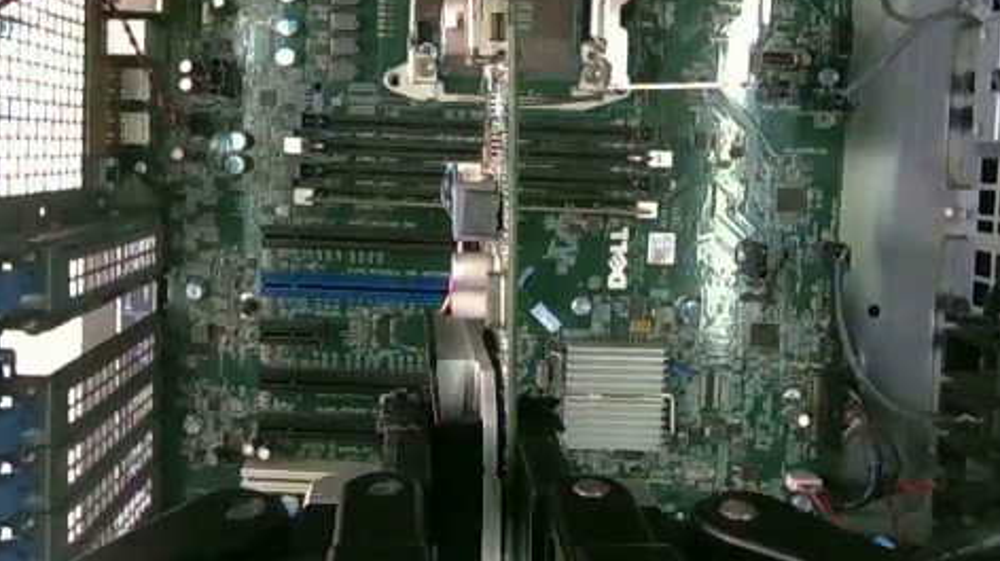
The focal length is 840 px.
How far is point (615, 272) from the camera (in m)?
0.35
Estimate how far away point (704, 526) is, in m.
0.10
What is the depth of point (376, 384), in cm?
35.3
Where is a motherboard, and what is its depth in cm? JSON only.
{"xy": [681, 68], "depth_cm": 34.8}
